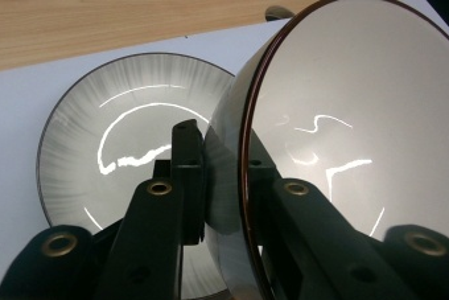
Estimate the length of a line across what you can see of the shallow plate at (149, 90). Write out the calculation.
Actual size: about 15.4 cm
Opposite edges: (44, 207), (187, 57)
Apparent size = sqrt((187 - 44)^2 + (207 - 57)^2) = 207 px
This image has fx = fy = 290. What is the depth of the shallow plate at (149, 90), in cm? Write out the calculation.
Distance from the camera = focal length * actual size / apparent size = 290 * 15.4 / 207 = 21.6 cm
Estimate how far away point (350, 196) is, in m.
0.12
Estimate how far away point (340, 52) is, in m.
0.10
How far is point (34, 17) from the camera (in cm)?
27.2
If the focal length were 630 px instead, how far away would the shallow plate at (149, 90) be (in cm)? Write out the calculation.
Distance from the camera = focal length * actual size / apparent size = 630 * 15.4 / 207 = 46.9 cm
